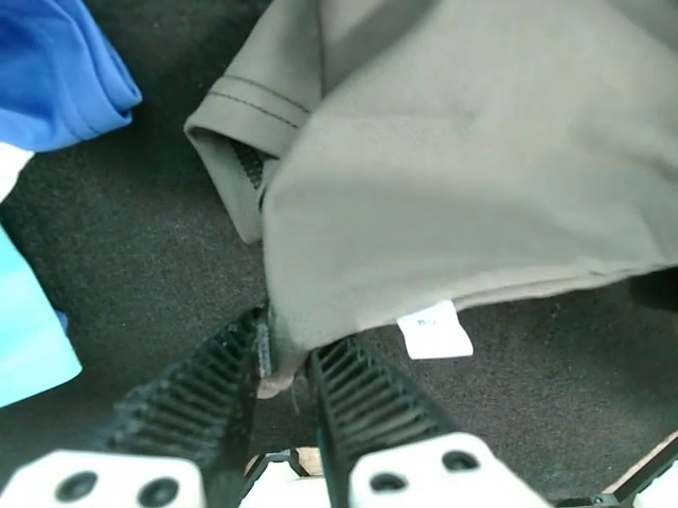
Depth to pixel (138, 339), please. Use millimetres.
~238 mm.

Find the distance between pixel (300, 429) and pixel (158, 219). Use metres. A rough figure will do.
~0.12 m.

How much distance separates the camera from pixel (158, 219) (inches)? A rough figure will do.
~9 in.

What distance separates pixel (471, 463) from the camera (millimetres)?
~78 mm.

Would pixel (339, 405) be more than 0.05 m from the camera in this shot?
Yes.

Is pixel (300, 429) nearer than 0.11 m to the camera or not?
No.

